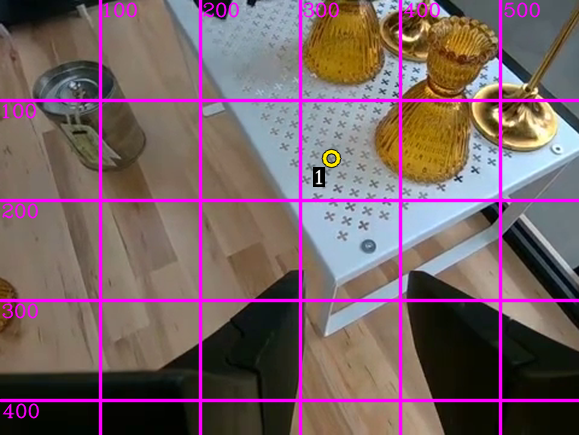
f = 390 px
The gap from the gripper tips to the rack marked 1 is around 18.1 cm.
